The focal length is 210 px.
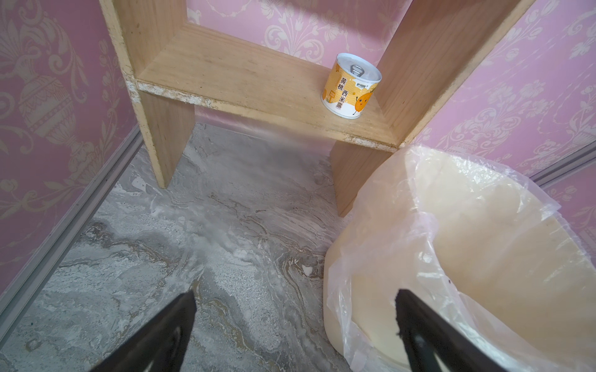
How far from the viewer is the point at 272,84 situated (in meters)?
0.334

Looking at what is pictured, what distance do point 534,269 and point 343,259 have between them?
23.7 cm

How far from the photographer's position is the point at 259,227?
1.379ft

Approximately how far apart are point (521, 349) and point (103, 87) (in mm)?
654

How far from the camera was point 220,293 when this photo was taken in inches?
13.24

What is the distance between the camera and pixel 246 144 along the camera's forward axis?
544 millimetres

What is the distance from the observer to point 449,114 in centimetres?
54.5

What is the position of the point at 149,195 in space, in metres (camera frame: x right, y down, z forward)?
(-0.275, 0.022, 0.393)

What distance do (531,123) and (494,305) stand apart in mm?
546

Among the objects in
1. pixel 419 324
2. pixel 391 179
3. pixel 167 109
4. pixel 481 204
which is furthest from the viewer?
pixel 167 109

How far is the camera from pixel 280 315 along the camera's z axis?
342 mm

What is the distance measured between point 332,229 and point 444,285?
326 mm

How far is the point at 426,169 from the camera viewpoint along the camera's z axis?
0.275 m

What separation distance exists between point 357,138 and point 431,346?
0.280 meters

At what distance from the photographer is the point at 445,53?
0.899 ft

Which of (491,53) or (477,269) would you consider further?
(491,53)

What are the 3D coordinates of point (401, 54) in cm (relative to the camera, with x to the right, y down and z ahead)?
(18.3, -20.7, 36.1)

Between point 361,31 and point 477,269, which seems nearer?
point 477,269

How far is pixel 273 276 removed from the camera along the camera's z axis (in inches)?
14.73

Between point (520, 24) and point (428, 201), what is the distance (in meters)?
0.398

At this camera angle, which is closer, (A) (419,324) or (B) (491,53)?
(A) (419,324)

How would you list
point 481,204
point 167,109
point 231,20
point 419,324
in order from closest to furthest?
point 419,324 < point 481,204 < point 167,109 < point 231,20

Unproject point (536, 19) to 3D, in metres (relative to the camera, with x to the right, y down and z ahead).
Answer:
(0.454, -0.288, 0.394)
